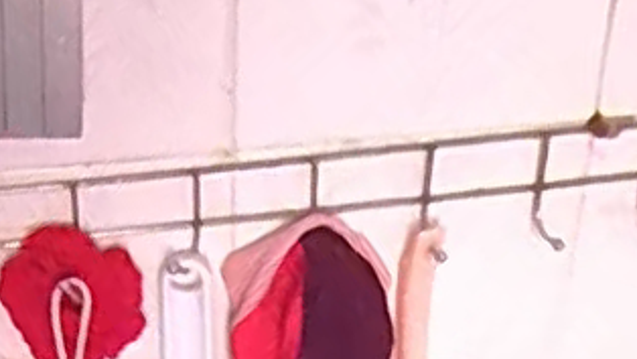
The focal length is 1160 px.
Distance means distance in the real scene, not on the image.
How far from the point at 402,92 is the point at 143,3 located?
0.143 metres

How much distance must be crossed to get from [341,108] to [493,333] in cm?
18.7

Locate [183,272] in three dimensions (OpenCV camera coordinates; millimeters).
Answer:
(-69, 48, 590)

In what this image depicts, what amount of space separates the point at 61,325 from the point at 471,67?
24.2 cm

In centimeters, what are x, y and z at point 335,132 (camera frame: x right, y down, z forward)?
(0.8, -2.3, 58.7)

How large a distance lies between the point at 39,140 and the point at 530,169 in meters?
0.264

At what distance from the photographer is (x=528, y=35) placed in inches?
23.41

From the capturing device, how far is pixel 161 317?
1.974 feet

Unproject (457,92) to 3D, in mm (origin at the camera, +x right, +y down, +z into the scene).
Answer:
(68, -44, 596)

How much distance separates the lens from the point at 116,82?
527 mm

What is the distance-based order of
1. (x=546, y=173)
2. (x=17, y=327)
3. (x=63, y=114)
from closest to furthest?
(x=63, y=114) → (x=17, y=327) → (x=546, y=173)

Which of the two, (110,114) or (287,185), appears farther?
(287,185)

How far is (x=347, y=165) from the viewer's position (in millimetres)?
599

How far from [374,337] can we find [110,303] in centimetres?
14.3

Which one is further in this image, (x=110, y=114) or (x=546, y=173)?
(x=546, y=173)

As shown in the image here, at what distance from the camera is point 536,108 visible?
616mm

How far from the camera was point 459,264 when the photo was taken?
65.3 cm

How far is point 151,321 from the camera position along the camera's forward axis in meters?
0.606

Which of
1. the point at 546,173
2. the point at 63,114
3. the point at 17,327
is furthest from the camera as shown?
the point at 546,173

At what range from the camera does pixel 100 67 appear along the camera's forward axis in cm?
51.8

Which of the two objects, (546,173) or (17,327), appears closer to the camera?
(17,327)

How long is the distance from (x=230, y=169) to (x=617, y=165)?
0.697ft

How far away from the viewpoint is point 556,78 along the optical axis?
61.2 cm
